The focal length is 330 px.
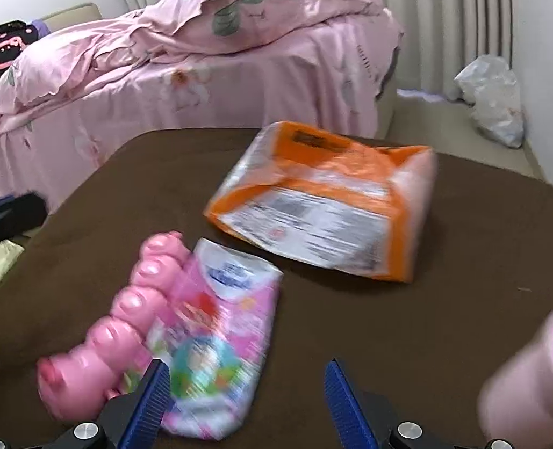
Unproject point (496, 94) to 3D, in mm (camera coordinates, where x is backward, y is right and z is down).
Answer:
(-1267, 1061, -676)

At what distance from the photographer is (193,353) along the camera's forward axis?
0.519 feet

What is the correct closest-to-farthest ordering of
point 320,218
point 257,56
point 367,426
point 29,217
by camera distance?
1. point 367,426
2. point 29,217
3. point 320,218
4. point 257,56

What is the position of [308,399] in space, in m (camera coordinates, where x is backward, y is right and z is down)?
(-0.145, 0.017, 0.084)

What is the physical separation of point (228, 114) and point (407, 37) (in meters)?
1.855

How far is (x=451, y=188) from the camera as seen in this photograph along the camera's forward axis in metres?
0.284

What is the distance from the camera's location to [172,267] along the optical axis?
0.624ft

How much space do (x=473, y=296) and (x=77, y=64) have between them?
726mm

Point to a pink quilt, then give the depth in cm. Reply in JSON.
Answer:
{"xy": [193, 41], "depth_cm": 42.6}

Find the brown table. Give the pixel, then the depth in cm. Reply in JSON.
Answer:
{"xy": [488, 255], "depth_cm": 21.6}

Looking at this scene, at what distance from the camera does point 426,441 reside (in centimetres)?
6.3

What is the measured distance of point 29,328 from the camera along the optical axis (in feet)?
0.591

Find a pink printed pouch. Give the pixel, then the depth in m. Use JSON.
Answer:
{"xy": [217, 347], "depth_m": 0.164}

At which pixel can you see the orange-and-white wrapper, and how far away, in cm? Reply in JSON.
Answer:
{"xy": [327, 202], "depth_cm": 24.6}

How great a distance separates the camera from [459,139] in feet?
4.632

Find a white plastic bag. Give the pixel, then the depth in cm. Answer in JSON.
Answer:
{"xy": [491, 94], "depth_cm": 127.8}

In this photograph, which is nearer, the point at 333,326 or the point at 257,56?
the point at 333,326

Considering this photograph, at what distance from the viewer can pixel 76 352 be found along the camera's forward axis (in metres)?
0.140

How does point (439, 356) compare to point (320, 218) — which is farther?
point (320, 218)

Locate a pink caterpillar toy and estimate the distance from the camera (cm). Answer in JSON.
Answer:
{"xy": [109, 336], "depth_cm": 14.9}

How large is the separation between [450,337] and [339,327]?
0.068 meters

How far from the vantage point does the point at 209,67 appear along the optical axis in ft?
1.410

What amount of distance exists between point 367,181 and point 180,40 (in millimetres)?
385
